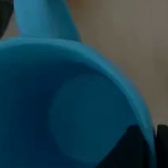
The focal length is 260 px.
[INFO] extra camera distance point (117, 106) compared to the handle at (42, 10) (inches): 0.9
[INFO] point (50, 6) depth value (inches): 4.6
[INFO] distance from camera to point (27, 122) (inches): 5.6
[INFO] depth order point (138, 155) vs point (37, 30) - farther: point (37, 30)
